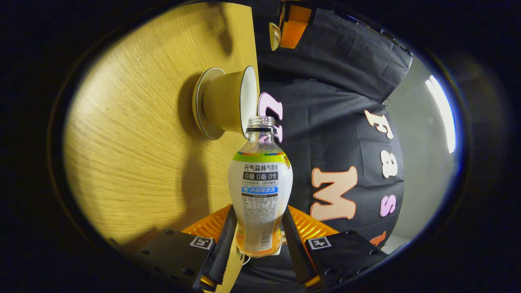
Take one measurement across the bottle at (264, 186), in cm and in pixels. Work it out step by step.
True span ≈ 5.8 cm
Opposite edges: (228, 186), (291, 186)
Span in pixels = 291 - 228 = 63 px
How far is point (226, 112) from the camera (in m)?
0.104
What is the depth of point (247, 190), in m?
0.104
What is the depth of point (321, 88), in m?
0.878
